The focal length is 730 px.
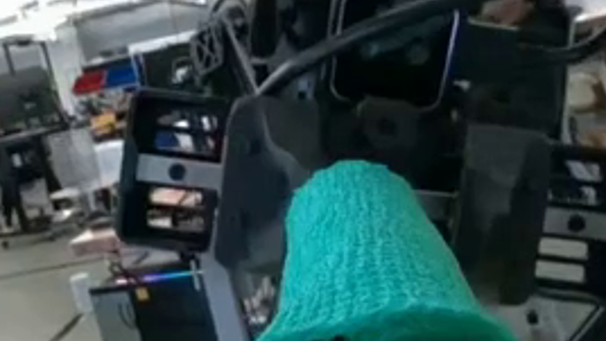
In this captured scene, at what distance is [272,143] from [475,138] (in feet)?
0.219

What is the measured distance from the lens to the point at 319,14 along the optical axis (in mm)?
319

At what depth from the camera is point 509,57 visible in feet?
0.903

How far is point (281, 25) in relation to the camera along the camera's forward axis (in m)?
0.324

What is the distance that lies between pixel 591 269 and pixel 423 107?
0.277 ft

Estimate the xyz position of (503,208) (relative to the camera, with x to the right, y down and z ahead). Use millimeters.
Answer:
(65, 13, 239)

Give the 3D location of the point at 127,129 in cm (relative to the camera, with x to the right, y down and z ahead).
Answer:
(-6.3, -1.4, 26.1)

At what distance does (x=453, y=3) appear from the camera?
0.261m

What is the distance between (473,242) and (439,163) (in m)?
0.038

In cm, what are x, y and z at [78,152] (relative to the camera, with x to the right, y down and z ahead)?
(-114.3, -9.0, 369.8)

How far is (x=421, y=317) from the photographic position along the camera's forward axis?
0.082 metres

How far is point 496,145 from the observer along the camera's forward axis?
240 millimetres

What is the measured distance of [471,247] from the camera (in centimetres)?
23.7

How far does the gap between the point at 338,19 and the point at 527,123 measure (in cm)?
8.1

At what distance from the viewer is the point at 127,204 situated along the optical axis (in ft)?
0.851

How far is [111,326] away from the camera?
8.029ft
